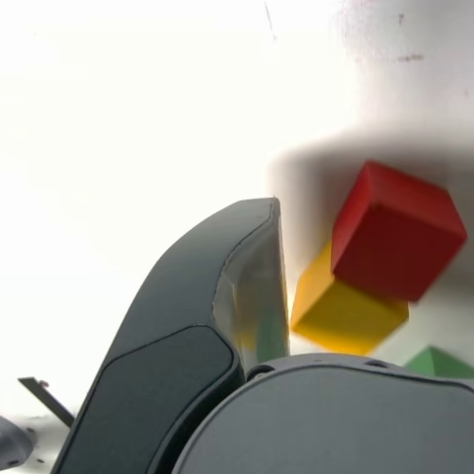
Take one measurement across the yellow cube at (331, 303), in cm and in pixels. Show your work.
True size ≈ 5.2 cm
Opposite edges: (300, 278), (380, 341)
Size in the image = √((380 - 300)² + (341 - 278)²) = 102 px
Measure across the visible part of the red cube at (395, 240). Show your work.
True size ≈ 5.5 cm
Opposite edges: (369, 292), (425, 182)
Size in the image = √((425 - 369)² + (292 - 182)²) = 123 px
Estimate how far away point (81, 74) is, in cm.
17.2
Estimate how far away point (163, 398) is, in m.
0.063
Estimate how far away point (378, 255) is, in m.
0.155
